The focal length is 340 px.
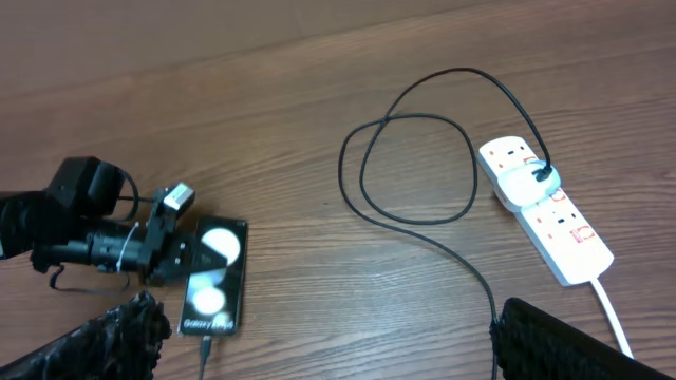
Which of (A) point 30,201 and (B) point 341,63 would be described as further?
(B) point 341,63

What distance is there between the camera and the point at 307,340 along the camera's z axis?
43.9cm

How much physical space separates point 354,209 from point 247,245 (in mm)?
167

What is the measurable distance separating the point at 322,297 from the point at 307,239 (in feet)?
0.278

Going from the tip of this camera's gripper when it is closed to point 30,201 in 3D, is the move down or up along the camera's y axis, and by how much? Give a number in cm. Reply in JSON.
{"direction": "up", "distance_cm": 2.2}

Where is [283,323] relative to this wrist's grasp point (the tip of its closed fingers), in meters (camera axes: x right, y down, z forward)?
(-0.068, 0.144, 0.358)

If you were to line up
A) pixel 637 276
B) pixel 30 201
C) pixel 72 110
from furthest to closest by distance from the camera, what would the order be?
pixel 72 110 > pixel 637 276 > pixel 30 201

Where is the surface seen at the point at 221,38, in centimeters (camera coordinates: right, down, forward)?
(-22.1, -29.2, 66.3)

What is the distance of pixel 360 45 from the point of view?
0.635 metres

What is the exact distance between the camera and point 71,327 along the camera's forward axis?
508 millimetres

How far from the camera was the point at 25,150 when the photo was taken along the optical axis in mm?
689

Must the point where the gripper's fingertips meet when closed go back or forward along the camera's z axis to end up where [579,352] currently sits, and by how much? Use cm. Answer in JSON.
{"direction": "back", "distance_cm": 2.9}

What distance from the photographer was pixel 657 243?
41.0 cm

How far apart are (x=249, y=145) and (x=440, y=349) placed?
1.384 ft

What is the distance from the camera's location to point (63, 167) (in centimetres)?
42.1

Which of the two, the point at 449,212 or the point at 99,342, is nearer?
the point at 99,342

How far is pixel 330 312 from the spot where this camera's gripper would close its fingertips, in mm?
376

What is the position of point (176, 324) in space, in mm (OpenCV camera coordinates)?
(-223, 192, 480)

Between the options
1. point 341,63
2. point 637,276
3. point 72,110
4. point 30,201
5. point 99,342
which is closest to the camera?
point 99,342

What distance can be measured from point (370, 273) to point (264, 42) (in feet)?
1.623

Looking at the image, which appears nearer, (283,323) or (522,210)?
(522,210)

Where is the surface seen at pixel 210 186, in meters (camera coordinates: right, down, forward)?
(-0.206, -0.004, 0.567)

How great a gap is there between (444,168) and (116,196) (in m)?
0.453

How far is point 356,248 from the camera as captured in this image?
1.566ft

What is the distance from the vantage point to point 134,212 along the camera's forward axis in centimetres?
54.5

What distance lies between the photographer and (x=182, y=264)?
0.443 meters

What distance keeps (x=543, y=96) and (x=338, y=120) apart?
0.319 meters
